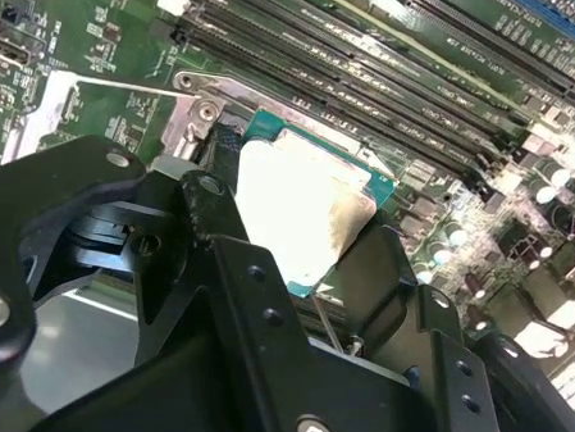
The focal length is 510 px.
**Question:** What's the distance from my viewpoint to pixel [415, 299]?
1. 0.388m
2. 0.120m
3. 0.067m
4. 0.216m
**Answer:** 2

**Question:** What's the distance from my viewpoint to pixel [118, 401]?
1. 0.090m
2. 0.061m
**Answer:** 2

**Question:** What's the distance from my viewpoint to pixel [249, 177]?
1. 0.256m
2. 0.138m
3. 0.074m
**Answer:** 2

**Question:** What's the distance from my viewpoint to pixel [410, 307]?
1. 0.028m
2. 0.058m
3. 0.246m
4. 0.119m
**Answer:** 4

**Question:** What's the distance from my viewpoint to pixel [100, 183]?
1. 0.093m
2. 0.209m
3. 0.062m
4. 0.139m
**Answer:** 1

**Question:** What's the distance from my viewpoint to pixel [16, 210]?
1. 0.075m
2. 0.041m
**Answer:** 1

